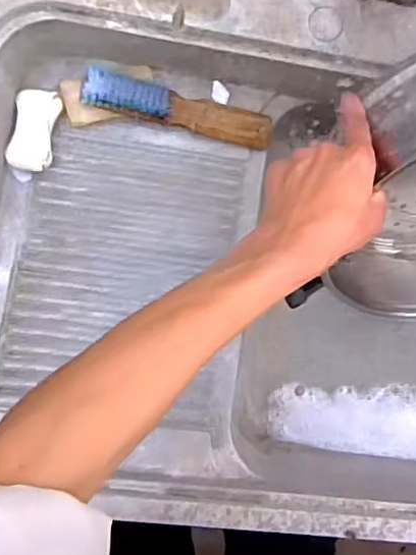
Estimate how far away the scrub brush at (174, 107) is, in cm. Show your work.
Opposite edges: (81, 81), (269, 135)
Physical size across the line of sight ≈ 22.2 cm
Size in the image = √((269 − 81)² + (135 − 81)²) = 196 px
Focal length ≈ 570 px
Depth = focal length × physical size / size in the image = 570 × 22.2 / 196 = 64.6 cm
